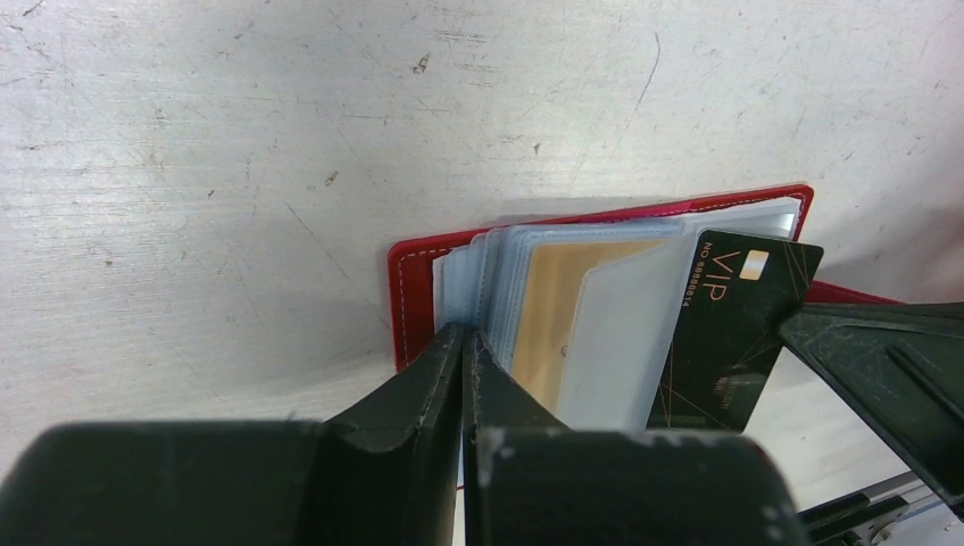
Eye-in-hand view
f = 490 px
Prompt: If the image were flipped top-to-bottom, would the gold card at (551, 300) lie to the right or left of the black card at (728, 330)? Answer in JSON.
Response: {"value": "left"}

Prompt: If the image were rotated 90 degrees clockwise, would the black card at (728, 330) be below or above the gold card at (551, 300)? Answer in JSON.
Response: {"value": "below"}

